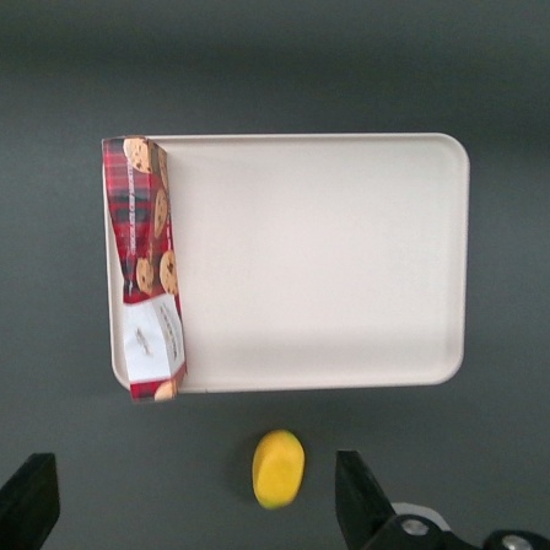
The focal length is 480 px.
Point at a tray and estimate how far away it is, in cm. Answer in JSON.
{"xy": [321, 244], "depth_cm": 48.9}
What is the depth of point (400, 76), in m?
0.470
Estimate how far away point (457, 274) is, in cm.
49.7
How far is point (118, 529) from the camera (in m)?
0.510
